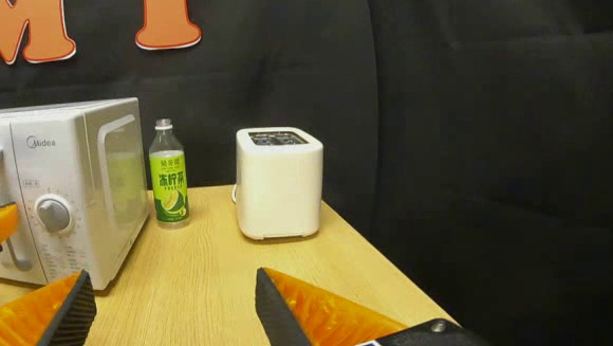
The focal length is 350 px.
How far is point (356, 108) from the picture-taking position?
0.848 meters

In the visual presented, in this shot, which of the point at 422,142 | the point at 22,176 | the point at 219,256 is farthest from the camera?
the point at 422,142

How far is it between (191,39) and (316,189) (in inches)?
19.30

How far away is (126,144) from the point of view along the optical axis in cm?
43.2

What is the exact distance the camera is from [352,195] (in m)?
0.922

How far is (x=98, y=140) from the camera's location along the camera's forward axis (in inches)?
12.60

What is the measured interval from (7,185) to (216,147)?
1.771 ft

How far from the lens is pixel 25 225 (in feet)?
0.896

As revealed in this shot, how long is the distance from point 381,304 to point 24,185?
1.422 feet

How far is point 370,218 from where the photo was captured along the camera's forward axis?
976mm

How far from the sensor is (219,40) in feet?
2.278

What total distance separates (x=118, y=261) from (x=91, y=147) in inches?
7.60

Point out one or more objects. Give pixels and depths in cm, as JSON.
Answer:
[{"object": "table", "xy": [190, 329], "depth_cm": 31.2}, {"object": "microwave oven", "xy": [42, 186], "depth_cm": 26.5}, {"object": "green-labelled bottle", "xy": [167, 186], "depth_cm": 52.7}, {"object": "toaster", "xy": [280, 181], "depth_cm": 47.2}]

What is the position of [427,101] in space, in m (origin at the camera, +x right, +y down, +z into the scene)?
(0.317, -0.180, 0.784)

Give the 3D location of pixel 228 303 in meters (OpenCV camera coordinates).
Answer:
(-0.078, 0.179, 0.368)

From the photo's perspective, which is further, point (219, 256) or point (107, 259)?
point (219, 256)

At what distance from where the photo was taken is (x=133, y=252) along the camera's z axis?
1.501ft

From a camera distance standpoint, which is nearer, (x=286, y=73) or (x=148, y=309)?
(x=148, y=309)
